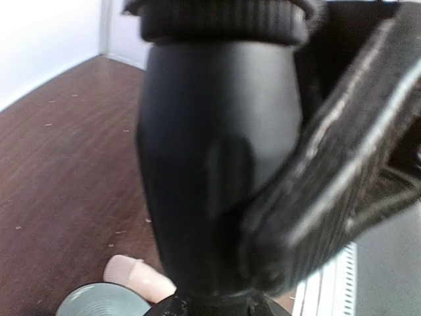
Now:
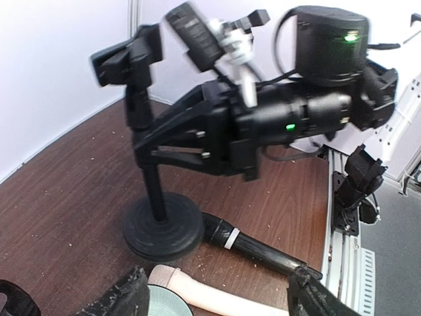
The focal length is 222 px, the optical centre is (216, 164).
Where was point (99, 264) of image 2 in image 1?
[49, 252]
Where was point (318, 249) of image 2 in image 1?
hidden
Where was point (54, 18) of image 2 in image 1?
out of view
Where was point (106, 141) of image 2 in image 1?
[66, 105]
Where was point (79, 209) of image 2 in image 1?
[29, 184]
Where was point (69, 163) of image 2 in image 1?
[22, 130]
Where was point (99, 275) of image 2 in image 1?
[50, 265]
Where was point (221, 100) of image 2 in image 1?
hidden
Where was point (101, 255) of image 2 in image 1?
[52, 241]
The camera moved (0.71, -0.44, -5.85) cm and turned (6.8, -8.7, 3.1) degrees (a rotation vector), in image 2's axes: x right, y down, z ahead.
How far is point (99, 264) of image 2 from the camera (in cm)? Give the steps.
Same point in image 1: (49, 252)
Lens distortion: too large to triangulate
Estimated depth ≈ 29.7 cm
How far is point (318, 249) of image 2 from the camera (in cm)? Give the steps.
Same point in image 1: hidden, so can't triangulate
Estimated depth ≈ 37.1 cm
